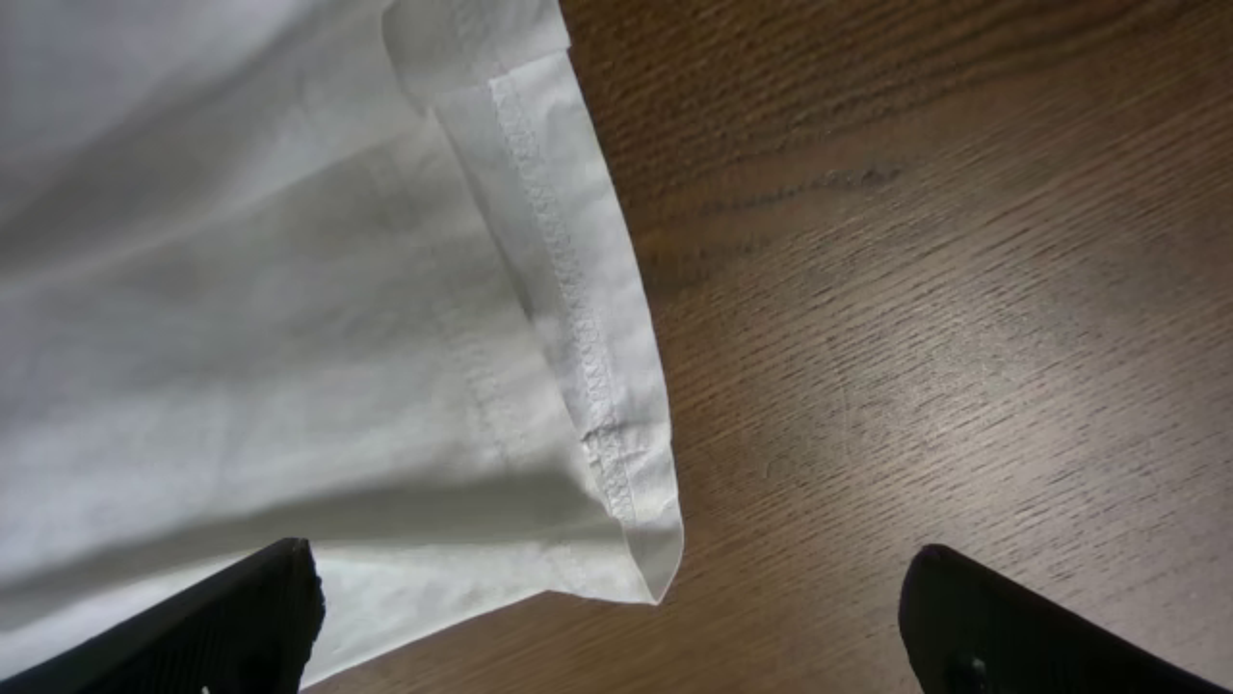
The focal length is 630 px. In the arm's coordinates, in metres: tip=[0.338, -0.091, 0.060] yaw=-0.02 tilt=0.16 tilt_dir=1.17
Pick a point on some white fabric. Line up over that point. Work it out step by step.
White fabric: at (328, 340)
Spot straight below the gripper: (595, 404)
Error right in the picture ~ -0.066 m
Error up in the picture ~ 0.018 m
Picture right, in the arm's axes = (cos(yaw), sin(yaw)) = (cos(-0.02), sin(-0.02)) = (1.000, -0.020)
Picture up, in the arm's axes = (-sin(yaw), cos(yaw)) = (0.020, 1.000)
Move = error right * picture right + error up * picture up = -0.066 * (1.000, -0.020) + 0.018 * (0.020, 1.000) = (-0.066, 0.019) m
New position = tip + move = (0.338, -0.091) + (-0.066, 0.019) = (0.272, -0.072) m
Distance to move = sqrt((-0.066)**2 + 0.019**2) = 0.069 m
Lined up already (within 0.02 m)? 0.069 >= 0.02, so no
